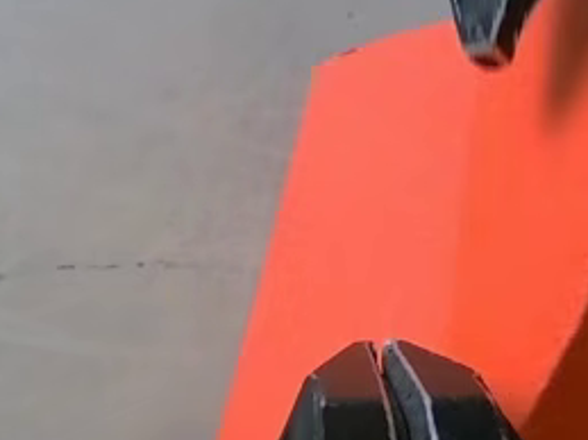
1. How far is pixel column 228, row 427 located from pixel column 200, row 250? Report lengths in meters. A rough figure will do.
0.04 m
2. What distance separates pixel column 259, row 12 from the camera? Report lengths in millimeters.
199 mm
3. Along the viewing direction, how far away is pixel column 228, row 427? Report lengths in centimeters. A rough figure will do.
14 cm
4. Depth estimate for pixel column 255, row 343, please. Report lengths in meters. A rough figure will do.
0.15 m
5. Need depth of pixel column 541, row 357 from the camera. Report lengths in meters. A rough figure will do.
0.09 m
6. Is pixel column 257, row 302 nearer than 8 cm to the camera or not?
no
